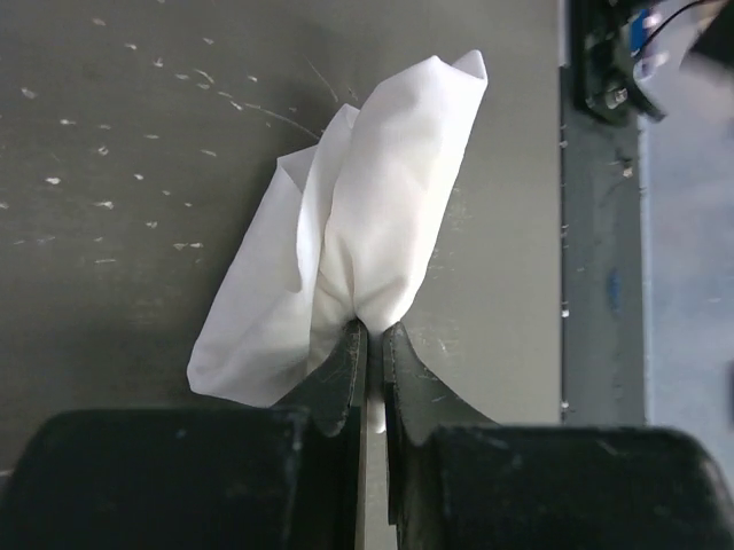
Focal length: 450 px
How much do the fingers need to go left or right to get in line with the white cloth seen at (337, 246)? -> 1.1 cm left, approximately.
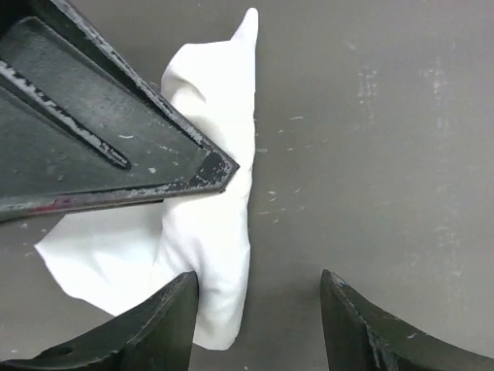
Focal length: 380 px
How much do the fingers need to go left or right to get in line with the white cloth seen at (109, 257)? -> 6.6 cm left, approximately.
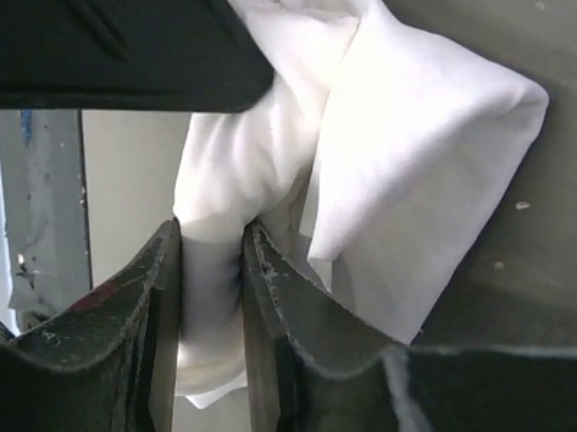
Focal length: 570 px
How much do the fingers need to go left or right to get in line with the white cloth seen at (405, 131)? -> 3.7 cm right, approximately.
